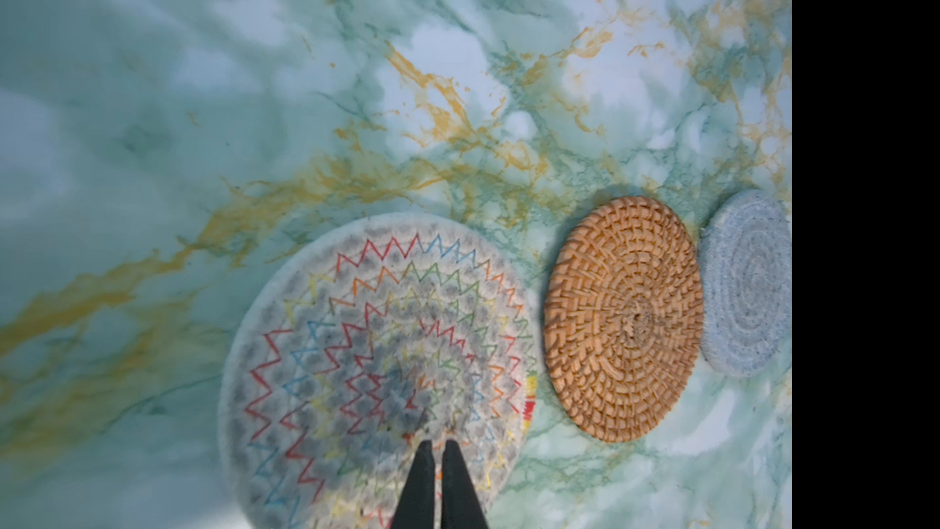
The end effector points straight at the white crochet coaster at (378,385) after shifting 1.7cm left and 1.4cm up.
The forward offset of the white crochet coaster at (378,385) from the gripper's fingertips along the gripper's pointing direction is 1.4cm.
